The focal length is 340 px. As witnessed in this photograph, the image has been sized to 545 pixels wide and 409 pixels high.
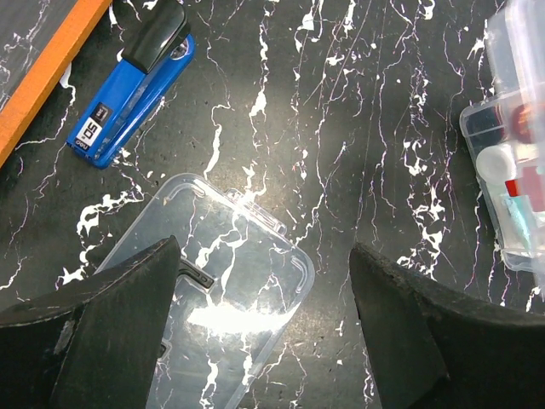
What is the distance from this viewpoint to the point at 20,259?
0.28 meters

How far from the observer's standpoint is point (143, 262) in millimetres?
113

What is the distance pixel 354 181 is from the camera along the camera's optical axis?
358 millimetres

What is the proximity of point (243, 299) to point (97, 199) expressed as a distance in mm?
162

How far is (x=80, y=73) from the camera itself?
298 millimetres

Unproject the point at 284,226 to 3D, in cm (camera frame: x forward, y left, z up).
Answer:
(33.5, -1.8, -1.9)

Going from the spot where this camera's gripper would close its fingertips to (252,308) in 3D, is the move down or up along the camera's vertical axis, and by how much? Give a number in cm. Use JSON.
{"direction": "down", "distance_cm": 7.9}

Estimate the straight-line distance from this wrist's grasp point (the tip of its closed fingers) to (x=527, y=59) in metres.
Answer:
0.18

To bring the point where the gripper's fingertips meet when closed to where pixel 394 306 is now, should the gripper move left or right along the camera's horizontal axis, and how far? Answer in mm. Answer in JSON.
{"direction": "right", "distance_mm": 39}

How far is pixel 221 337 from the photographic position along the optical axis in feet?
1.03

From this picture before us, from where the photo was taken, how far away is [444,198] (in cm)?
38.5

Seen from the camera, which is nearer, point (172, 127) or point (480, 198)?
point (172, 127)

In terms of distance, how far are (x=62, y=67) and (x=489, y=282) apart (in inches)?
19.59

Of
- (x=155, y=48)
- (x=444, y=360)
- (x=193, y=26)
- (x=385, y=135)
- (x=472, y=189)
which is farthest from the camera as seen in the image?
(x=472, y=189)

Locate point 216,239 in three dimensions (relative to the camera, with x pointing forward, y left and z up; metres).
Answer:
(0.319, 0.047, -0.030)

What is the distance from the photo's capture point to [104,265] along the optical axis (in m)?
0.29

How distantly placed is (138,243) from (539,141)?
0.30 metres

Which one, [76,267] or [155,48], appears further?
[76,267]

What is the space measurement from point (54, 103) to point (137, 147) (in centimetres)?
7.9

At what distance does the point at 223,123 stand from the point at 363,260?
0.24 m

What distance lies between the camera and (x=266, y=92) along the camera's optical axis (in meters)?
0.34

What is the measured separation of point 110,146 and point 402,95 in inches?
12.37

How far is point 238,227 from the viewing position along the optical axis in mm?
325

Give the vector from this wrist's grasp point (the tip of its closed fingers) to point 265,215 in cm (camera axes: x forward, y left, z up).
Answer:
(18.3, -0.1, 1.1)

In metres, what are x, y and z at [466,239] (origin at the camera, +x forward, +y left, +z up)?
(0.390, -0.235, -0.038)

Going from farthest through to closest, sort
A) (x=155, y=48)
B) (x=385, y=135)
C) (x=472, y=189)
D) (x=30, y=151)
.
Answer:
1. (x=472, y=189)
2. (x=385, y=135)
3. (x=30, y=151)
4. (x=155, y=48)

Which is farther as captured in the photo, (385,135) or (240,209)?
(385,135)
